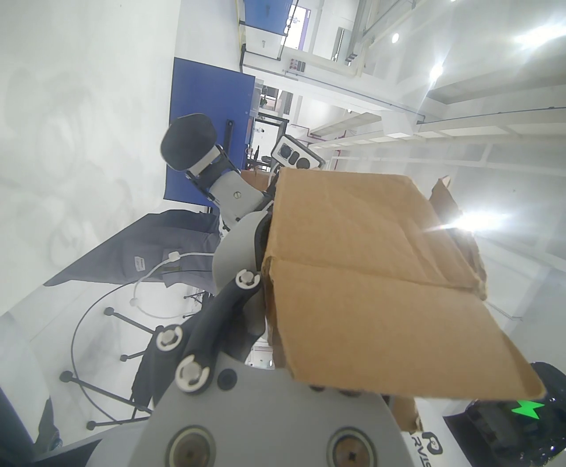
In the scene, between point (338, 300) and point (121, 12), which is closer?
point (338, 300)

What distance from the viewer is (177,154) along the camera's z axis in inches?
7.77

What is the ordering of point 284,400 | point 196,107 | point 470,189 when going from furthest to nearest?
point 470,189
point 196,107
point 284,400

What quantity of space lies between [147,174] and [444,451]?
28.08 inches

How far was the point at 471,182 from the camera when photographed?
180.03 inches

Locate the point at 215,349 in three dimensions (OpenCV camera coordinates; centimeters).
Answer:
(-1.9, 3.7, 6.7)

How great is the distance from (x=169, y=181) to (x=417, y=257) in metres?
0.66

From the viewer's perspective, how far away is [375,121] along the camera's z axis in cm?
637.6

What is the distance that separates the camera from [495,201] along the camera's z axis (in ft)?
13.42

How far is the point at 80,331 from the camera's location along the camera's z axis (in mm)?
1209

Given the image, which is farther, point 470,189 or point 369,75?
point 369,75

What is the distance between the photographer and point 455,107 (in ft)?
15.02

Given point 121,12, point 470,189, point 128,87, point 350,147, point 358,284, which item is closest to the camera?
point 358,284

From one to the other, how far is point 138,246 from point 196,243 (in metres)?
0.20

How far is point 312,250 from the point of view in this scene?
0.09 metres

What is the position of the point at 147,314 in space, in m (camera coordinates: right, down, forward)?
(-1.375, 0.876, 2.244)

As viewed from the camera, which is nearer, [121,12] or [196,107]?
[121,12]

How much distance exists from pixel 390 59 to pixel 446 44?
63.08 inches

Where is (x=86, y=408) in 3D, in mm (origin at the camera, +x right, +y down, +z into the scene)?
(-1209, 1126, 1224)

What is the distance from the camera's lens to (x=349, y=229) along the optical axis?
0.328 feet

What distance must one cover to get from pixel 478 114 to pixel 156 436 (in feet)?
21.01

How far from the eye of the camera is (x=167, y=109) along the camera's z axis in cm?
48.9

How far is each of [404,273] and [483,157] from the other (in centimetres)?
630.0
